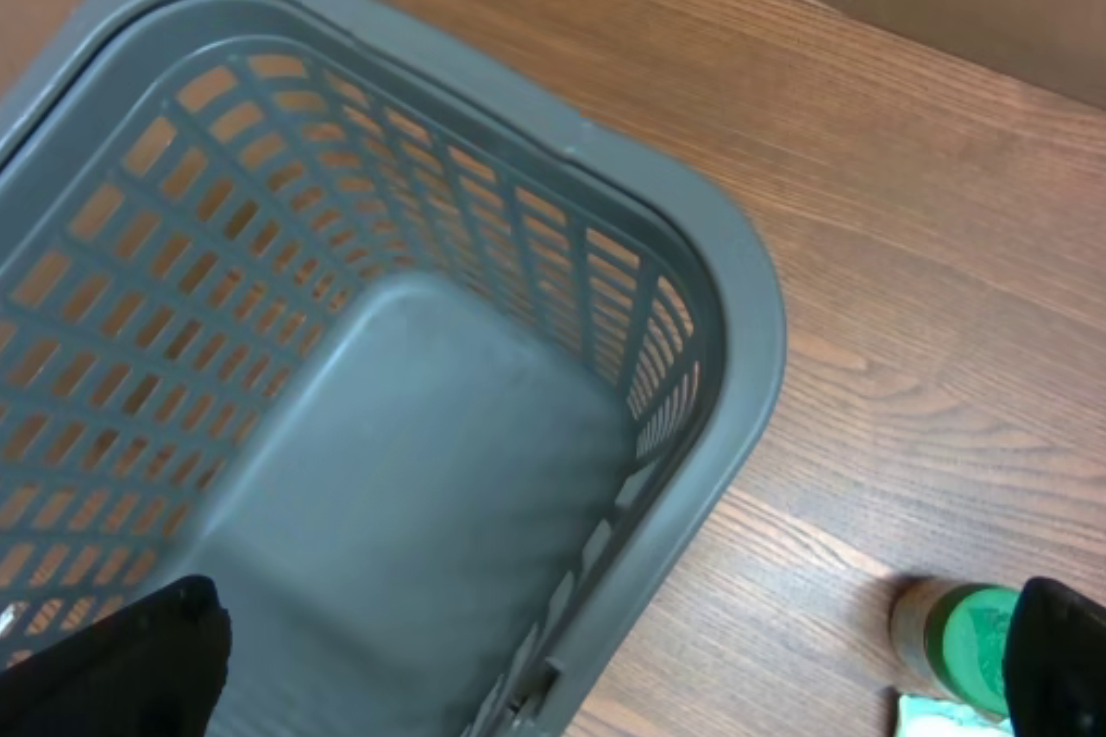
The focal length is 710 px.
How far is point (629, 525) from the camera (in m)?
0.23
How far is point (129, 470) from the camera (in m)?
0.40
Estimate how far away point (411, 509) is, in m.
0.48
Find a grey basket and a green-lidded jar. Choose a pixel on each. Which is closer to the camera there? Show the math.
Grey basket: pixel (335, 327), depth ≈ 50.3 cm
Green-lidded jar: pixel (950, 620), depth ≈ 37.7 cm
Depths: 37.7 < 50.3
Answer: green-lidded jar
